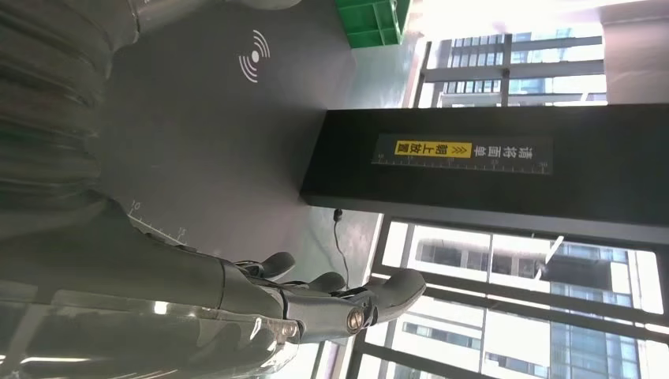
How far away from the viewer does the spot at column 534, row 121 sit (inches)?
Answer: About 10.1 inches.
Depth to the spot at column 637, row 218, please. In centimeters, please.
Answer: About 20.7 centimeters.
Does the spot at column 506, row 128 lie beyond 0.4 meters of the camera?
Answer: No.
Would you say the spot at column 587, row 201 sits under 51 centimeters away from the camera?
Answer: Yes.
